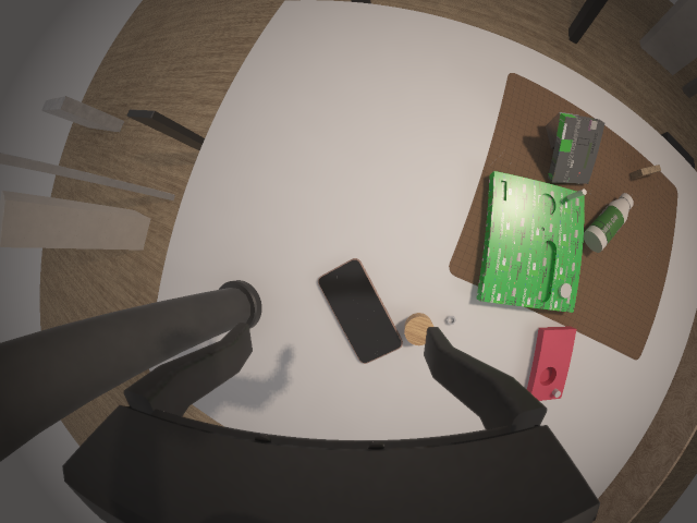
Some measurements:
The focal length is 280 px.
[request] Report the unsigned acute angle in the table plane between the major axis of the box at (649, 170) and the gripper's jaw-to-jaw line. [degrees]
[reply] 16°.
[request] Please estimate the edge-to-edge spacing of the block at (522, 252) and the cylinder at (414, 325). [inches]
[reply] 3.0 in.
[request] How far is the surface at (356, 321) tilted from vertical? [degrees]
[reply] 90°.
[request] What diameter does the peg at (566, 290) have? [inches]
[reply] 0.9 in.
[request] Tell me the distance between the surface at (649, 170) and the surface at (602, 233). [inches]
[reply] 8.4 in.
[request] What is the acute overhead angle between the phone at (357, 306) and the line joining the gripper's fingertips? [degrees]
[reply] 61°.
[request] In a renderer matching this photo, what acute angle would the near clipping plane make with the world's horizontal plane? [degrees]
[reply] 11°.
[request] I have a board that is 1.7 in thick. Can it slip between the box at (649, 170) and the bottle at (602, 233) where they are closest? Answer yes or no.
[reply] Yes.
